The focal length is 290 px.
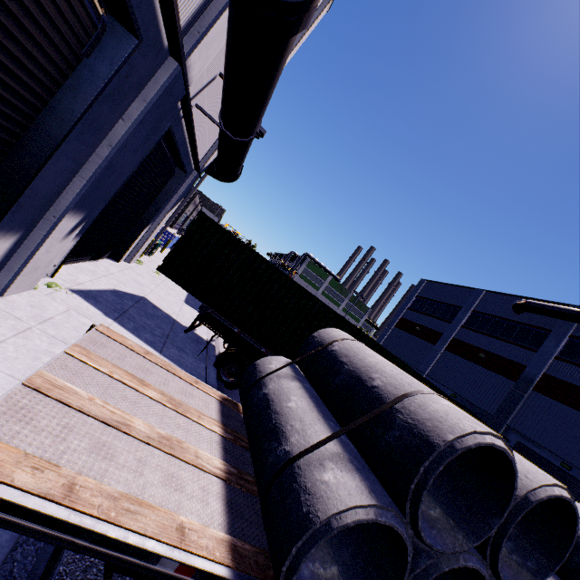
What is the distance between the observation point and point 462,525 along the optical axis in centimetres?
202

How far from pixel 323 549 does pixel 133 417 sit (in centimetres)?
175

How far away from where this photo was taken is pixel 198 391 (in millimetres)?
3289

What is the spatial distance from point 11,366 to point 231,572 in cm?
387

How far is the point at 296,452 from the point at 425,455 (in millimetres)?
869

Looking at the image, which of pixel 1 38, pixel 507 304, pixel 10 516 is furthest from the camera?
pixel 507 304

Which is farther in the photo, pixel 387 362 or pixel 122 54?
pixel 122 54

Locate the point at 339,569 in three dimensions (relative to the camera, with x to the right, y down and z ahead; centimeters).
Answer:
(35, 197, 204)

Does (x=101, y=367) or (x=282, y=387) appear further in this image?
(x=282, y=387)

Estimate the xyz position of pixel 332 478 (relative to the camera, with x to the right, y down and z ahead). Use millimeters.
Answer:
(268, 1197, 1846)

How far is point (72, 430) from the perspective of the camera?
1780mm

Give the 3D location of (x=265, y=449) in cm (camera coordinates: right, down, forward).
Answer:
(-19, 129, 234)

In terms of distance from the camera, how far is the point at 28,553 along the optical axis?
2395mm

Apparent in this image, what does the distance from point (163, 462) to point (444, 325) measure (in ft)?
106

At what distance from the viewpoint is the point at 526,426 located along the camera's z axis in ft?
63.3

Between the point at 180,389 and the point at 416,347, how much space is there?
3172 cm

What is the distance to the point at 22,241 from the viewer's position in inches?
183

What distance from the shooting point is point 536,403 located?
64.5ft

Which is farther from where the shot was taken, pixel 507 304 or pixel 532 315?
pixel 507 304

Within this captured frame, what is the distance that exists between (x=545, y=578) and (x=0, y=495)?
3.54 m

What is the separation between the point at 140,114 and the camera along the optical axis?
487 centimetres

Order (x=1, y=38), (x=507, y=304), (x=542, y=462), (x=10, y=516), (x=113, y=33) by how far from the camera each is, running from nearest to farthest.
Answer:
(x=10, y=516) → (x=1, y=38) → (x=113, y=33) → (x=542, y=462) → (x=507, y=304)

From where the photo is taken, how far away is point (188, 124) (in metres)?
7.49
